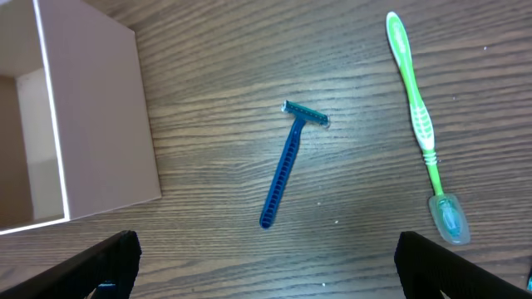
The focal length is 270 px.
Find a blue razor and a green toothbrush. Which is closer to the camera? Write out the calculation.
Blue razor: at (305, 115), depth: about 23.5 cm
Green toothbrush: at (444, 204), depth: about 19.9 cm
Comparison: 19.9 < 23.5
Closer: green toothbrush
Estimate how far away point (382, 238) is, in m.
0.226
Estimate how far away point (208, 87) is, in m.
0.273
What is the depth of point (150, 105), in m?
0.292
